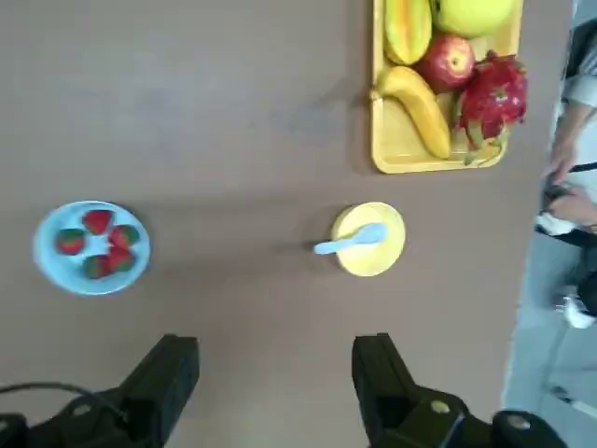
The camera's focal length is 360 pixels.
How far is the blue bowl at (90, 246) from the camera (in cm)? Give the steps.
Physical span: about 11.7 cm
Edges: (91, 201), (91, 294)
Apparent span = 294 - 201 = 93 px
Depth = focal length * physical span / apparent span = 360 * 11.7 / 93 = 45.3 cm
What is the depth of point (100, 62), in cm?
43.3
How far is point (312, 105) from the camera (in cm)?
53.0
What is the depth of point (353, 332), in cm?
64.5
